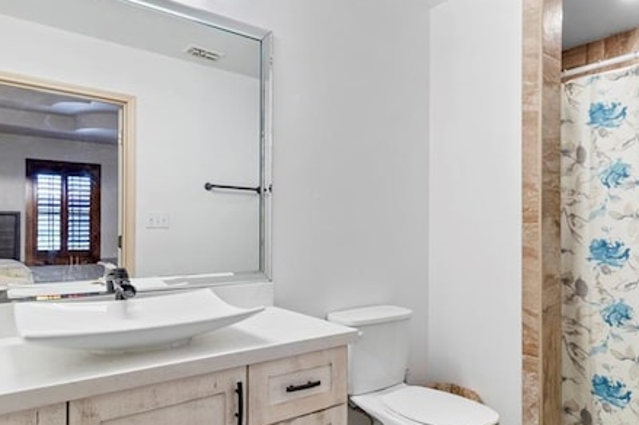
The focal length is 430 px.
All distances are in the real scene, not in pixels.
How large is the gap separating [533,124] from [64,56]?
189cm

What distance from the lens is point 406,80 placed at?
2354 millimetres

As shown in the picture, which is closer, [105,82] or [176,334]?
[176,334]

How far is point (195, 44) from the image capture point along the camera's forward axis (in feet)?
5.54

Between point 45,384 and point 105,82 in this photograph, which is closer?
point 45,384

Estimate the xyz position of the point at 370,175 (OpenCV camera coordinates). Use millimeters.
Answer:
(241, -178, 2171)

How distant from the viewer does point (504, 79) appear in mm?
2144

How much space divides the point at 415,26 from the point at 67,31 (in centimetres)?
172

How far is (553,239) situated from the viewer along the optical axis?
2031mm

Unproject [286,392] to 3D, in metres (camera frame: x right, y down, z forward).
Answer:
(-0.10, 0.52, 1.22)

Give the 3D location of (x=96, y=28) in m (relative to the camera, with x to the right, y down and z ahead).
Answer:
(-0.77, -0.63, 1.46)

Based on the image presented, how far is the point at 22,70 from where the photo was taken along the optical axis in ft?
4.29

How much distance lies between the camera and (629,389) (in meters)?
2.04

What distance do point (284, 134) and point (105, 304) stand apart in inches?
39.0

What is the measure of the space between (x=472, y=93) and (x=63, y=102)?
1842mm

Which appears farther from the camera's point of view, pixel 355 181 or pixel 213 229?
pixel 355 181

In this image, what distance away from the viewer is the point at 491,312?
84.2 inches

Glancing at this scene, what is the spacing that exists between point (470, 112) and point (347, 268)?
101 centimetres

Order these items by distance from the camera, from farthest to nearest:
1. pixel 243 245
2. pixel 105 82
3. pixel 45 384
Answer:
pixel 243 245 > pixel 105 82 > pixel 45 384

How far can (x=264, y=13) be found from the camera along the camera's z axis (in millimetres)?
1832

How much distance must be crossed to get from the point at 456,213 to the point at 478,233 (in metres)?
0.16

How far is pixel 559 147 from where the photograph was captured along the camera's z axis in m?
2.11

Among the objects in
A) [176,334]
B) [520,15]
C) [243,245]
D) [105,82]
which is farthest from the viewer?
[520,15]
